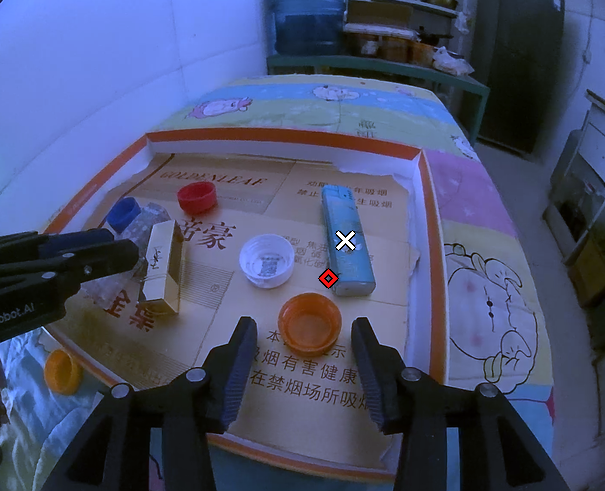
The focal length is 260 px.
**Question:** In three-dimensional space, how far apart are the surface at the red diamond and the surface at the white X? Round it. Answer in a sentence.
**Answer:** The surface at the white X lies at a distance from the surface at the red diamond of about 1 inch.

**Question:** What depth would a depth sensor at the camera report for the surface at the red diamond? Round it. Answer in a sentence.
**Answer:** The surface at the red diamond lies at roughly 6 inches from the camera.

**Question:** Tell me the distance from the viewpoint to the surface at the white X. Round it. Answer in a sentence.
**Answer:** Seen from the camera, the surface at the white X lies at a depth of 6 inches.

